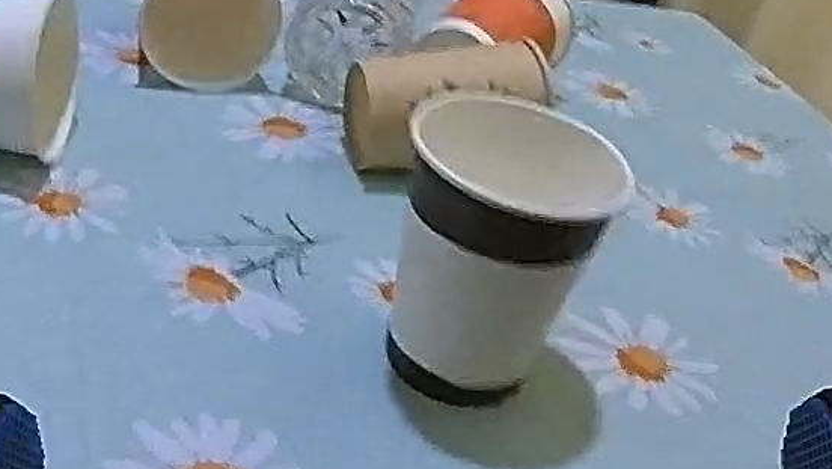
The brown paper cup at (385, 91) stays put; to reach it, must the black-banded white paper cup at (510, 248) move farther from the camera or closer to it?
farther
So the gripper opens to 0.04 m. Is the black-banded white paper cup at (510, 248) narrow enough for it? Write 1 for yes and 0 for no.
0
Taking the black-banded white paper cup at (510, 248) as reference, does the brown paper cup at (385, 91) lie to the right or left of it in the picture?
left
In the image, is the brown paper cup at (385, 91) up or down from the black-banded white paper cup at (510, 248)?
up
